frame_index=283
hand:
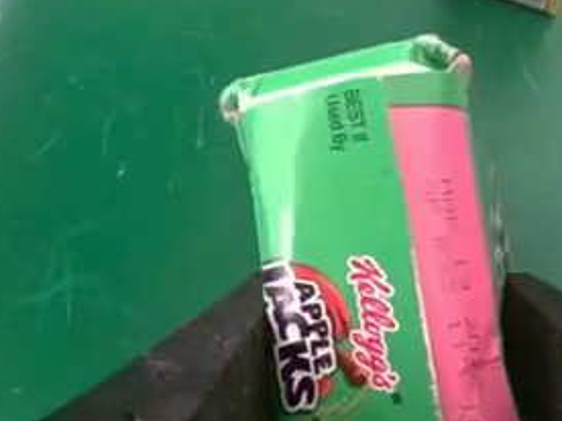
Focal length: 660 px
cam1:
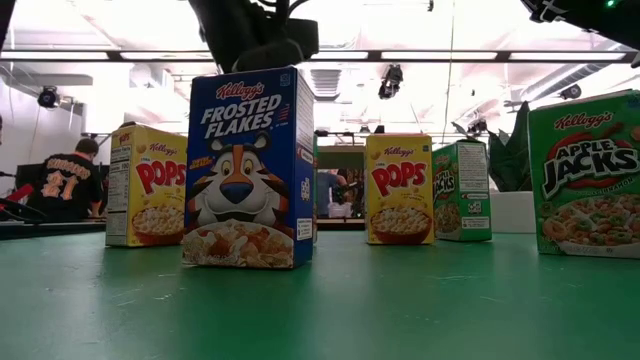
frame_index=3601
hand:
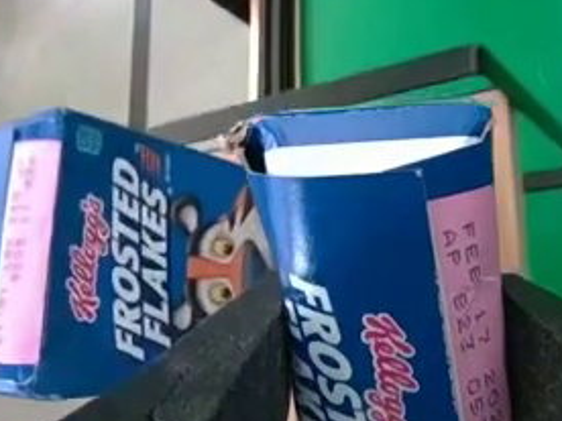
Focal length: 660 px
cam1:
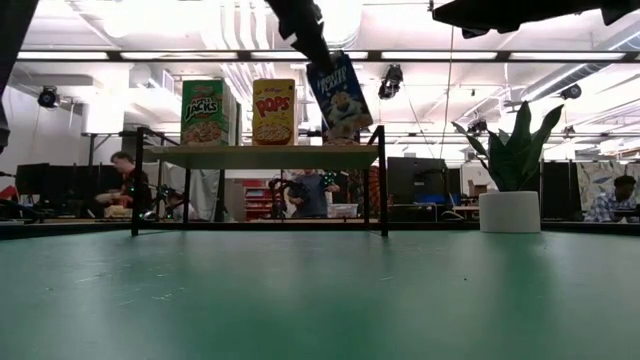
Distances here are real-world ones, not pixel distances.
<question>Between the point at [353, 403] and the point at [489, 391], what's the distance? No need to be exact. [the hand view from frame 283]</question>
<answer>About 2 cm.</answer>
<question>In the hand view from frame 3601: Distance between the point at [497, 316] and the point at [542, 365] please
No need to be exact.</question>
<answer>1 cm or so.</answer>
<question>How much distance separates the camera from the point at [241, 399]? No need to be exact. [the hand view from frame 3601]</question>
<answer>The point at [241, 399] sits about 7 cm away.</answer>
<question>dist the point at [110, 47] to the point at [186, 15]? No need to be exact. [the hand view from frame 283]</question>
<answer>3 cm</answer>
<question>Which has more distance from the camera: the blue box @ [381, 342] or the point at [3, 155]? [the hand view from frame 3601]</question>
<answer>The point at [3, 155] is farther.</answer>
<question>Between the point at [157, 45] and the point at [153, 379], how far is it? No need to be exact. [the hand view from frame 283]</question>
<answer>About 20 cm, straight-line.</answer>
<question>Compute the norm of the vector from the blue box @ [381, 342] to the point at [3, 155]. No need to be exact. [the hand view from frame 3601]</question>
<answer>About 13 cm.</answer>
